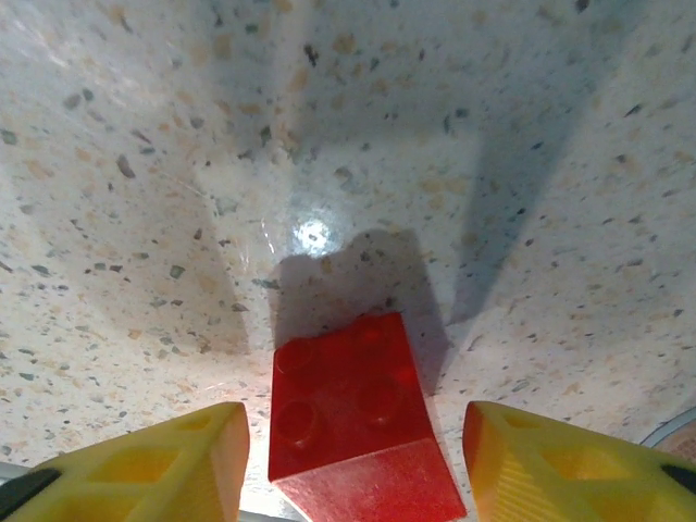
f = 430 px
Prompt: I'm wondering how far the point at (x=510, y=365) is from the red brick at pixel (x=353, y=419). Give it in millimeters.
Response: 53 millimeters.

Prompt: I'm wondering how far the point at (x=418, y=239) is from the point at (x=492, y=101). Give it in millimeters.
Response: 29 millimeters.

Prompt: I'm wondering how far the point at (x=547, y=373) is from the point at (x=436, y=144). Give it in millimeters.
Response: 78 millimeters.

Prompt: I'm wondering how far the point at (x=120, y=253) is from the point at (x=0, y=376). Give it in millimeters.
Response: 50 millimeters.

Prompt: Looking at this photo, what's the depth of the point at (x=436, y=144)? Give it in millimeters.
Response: 73 millimeters.

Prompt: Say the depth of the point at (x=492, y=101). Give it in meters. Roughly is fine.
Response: 0.07 meters.

